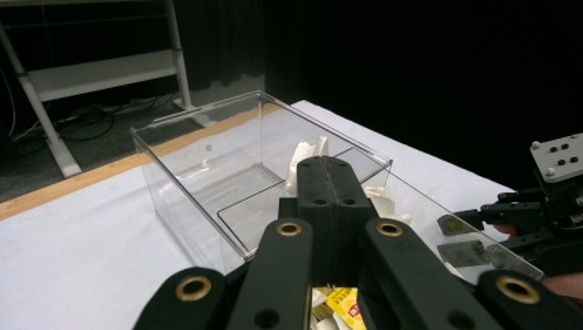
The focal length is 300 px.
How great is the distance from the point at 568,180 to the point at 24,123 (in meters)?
2.060

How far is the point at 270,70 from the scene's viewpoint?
58.01 inches

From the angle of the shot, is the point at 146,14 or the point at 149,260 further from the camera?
the point at 146,14

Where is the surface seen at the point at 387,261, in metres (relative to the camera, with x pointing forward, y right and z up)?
(0.061, 0.020, -0.020)

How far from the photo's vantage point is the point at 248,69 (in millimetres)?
2436

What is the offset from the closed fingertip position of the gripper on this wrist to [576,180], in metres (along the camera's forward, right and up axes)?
(0.106, 0.201, -0.004)

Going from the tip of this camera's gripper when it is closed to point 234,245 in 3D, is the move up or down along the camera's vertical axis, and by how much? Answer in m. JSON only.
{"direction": "down", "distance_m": 0.041}

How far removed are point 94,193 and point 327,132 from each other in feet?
0.967

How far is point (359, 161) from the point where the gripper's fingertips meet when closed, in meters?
0.156

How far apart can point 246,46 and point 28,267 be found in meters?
2.289

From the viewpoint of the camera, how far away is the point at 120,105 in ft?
6.350

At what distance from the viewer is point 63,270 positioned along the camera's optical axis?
28.1 centimetres

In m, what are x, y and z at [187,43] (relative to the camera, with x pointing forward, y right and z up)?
(2.016, -0.705, 0.828)

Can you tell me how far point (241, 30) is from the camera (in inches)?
88.10

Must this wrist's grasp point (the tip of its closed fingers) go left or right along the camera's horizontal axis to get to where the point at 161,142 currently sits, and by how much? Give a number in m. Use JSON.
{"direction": "left", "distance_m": 0.140}

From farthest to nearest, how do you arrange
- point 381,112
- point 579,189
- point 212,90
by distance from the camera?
point 212,90, point 381,112, point 579,189

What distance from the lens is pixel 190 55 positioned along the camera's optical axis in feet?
6.769

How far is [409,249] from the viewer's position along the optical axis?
0.211 ft

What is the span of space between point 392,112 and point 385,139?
21.21 inches

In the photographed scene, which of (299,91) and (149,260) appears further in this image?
(299,91)

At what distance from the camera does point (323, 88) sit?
124.5cm

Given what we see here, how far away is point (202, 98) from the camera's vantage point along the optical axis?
2.108 meters

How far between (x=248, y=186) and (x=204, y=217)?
0.609ft

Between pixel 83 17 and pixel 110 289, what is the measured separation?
182.0cm

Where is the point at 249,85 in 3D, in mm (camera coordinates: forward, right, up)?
(2342, -331, 623)

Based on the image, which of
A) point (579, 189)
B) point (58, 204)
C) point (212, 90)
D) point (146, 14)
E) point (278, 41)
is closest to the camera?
point (579, 189)

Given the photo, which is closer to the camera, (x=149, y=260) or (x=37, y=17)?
(x=149, y=260)
